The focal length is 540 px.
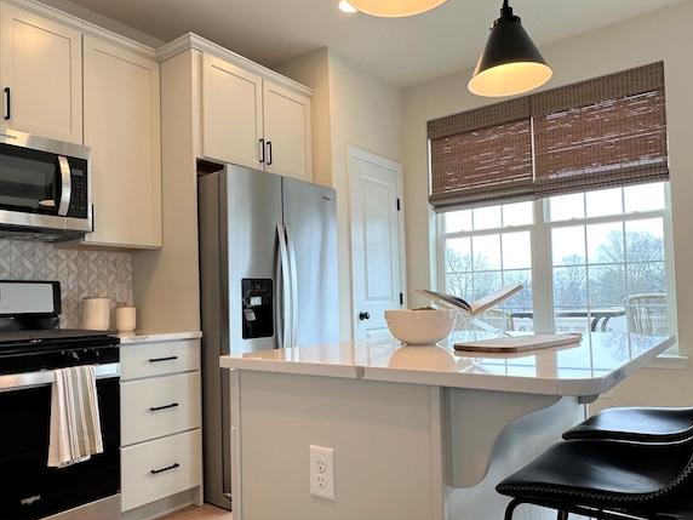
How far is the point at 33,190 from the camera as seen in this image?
7.72ft

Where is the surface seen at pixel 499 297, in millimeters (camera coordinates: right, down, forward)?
(474, 117, 1685)

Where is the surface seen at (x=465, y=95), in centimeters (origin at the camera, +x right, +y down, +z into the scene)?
(88, -122, 405)

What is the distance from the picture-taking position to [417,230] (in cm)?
426

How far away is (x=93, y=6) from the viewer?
9.79 feet

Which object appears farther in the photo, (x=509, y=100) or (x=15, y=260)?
(x=509, y=100)

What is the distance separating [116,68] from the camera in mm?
2805

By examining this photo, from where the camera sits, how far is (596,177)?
349cm

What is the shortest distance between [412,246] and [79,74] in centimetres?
260

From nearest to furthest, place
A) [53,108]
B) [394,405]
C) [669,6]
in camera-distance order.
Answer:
[394,405] < [53,108] < [669,6]

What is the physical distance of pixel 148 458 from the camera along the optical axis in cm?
244

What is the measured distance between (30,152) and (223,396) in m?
1.44

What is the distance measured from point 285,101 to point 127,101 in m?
0.99

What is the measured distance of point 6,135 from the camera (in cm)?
226

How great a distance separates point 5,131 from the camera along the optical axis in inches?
88.9

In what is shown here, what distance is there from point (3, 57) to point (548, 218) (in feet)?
10.8

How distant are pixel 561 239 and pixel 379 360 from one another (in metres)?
2.85

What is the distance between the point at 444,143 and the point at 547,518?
302 centimetres

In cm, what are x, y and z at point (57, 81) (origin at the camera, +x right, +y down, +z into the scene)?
(-137, -85, 253)

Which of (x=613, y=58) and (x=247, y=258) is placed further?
(x=613, y=58)

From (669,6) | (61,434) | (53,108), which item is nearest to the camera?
(61,434)

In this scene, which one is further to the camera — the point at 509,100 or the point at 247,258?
the point at 509,100

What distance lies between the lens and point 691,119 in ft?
10.4
